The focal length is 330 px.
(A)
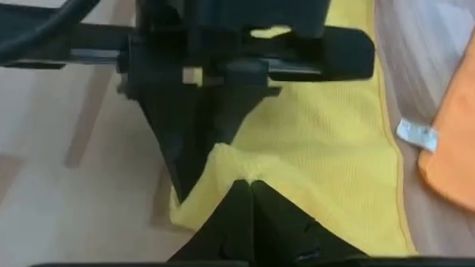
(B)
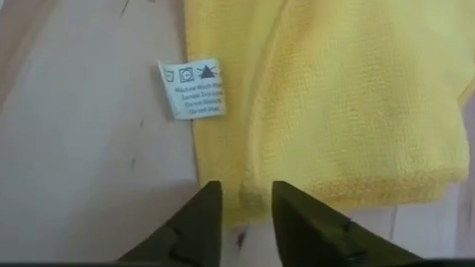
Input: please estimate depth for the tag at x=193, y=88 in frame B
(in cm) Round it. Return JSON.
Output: {"result_cm": 12}
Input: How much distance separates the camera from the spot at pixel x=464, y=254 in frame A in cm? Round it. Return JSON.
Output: {"result_cm": 22}
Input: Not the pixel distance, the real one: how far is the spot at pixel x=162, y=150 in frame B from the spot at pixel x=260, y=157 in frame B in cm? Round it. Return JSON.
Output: {"result_cm": 3}
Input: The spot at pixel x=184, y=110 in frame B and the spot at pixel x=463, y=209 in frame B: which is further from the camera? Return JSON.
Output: {"result": "spot at pixel x=463, y=209 in frame B"}
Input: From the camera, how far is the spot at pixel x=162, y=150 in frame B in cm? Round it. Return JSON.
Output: {"result_cm": 12}
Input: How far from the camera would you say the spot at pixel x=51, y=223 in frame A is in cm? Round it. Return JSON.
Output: {"result_cm": 16}
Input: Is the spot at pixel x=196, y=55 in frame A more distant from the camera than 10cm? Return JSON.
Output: {"result": true}
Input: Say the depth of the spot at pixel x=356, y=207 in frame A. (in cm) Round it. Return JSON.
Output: {"result_cm": 21}
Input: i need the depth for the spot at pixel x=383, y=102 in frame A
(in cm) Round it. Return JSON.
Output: {"result_cm": 27}
